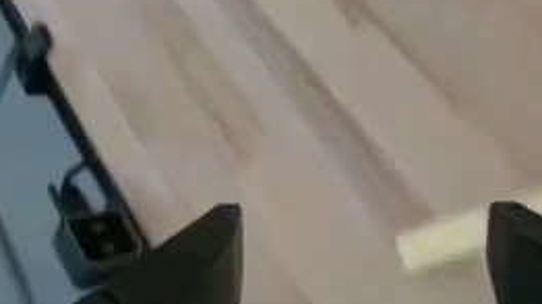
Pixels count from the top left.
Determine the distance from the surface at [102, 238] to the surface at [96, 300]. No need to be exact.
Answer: 388 mm
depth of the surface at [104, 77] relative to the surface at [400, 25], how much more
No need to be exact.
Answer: My estimate is 178 mm.
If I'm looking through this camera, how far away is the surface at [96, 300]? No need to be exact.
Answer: Roughly 73 mm from the viewpoint.
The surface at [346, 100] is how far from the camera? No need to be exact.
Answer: Depth: 338 mm.
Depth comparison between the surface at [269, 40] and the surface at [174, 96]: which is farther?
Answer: The surface at [174, 96] is the more distant one.
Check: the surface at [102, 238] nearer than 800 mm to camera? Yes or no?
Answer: Yes.
